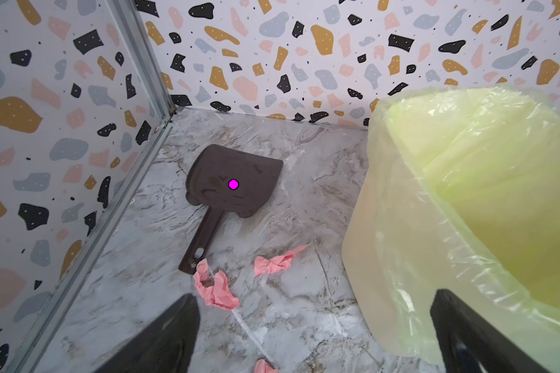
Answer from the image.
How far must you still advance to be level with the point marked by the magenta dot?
Approx. 34.0 cm.
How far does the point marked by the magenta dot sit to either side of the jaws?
Left by 15.1 cm.
